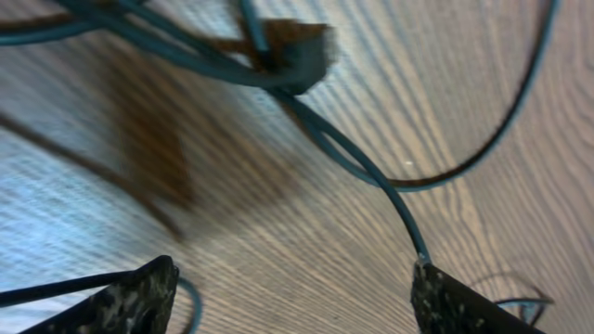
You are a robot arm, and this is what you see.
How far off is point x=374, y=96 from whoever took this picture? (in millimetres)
126
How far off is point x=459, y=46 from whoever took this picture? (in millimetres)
132
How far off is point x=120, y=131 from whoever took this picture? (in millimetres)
93
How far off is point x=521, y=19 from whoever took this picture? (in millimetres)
139
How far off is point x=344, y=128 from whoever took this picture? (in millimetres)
127
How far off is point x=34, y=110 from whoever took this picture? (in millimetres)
83
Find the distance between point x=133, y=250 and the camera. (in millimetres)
113
